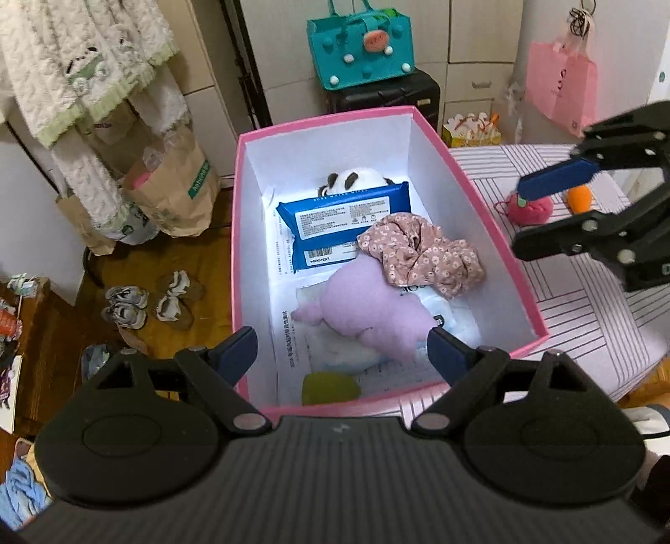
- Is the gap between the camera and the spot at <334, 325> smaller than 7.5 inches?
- No.
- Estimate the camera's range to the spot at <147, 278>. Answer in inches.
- 46.7 inches.
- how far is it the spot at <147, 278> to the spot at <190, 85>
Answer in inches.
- 32.3 inches.
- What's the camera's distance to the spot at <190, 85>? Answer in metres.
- 0.958 metres.
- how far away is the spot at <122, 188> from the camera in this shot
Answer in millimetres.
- 881 millimetres.
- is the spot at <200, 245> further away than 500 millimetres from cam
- Yes.
